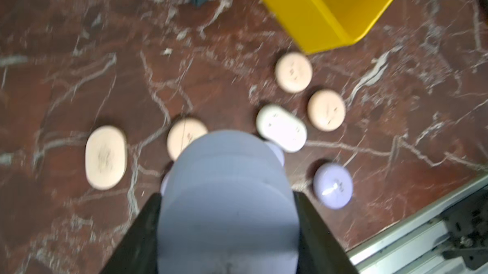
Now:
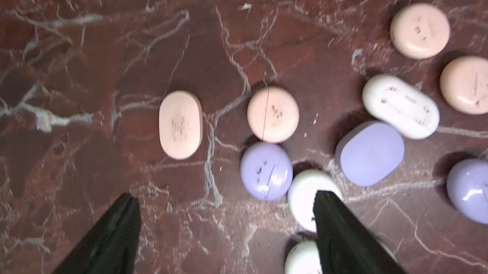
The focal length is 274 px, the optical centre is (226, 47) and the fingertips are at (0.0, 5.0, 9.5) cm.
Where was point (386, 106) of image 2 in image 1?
[271, 128]
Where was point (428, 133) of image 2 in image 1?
[299, 147]
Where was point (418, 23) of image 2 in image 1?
[292, 66]
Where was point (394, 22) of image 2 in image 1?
[277, 65]
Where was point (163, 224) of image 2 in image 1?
[86, 254]
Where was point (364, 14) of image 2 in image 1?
[257, 58]
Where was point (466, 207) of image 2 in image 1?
[325, 199]
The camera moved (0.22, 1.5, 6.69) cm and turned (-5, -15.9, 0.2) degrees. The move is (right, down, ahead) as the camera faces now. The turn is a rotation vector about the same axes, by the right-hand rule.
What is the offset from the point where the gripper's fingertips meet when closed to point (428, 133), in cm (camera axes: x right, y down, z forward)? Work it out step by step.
In image 1: (299, 147)
Lens distortion: small
Corrected for the turn = (299, 147) rotated by (5, 15.9, -0.2) degrees = (386, 131)
Disparity in x = 386 - 428 = -42 px
Pixels from centre = 386 - 226 = 160 px
Depth = (focal length * move right - pixels from centre * move ahead) / disparity = (274 * 0.22 - 160 * 6.69) / (-42) = (60.28 - 1070.4) / (-42) = -1010.12 / (-42) = 24.1 cm
Right of the camera ≈ 17.8 cm
Down from the camera ≈ 7.1 cm
Offset = (right, down, depth) - fingertips = (17.8, 7.1, 24.1) - (0.0, 5.0, 9.5) = (17.8, 2.1, 14.6) cm
Between the fingers? no
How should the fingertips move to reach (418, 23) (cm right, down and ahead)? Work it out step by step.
In image 1: (292, 66)
Lens distortion: small
Corrected for the turn = (292, 66) rotated by (5, 15.9, -0.2) degrees = (380, 42)
Disparity in x = 380 - 418 = -38 px
Pixels from centre = 380 - 226 = 154 px
Depth = (focal length * move right - pixels from centre * move ahead) / disparity = (274 * 0.22 - 154 * 6.69) / (-38) = (60.28 - 1030.26) / (-38) = -969.98 / (-38) = 25.5 cm
Right of the camera = (x - centre x) * depth / focal length = (418 - 226) * 25.5 / 274 = 17.9 cm
Down from the camera = (y - centre y) * depth / focal length = (23 - 47) * 25.5 / 274 = -2.2 cm
Offset = (right, down, depth) - fingertips = (17.9, -2.2, 25.5) - (0.0, 5.0, 9.5) = (17.9, -7.2, 16.0) cm
Between the fingers? no
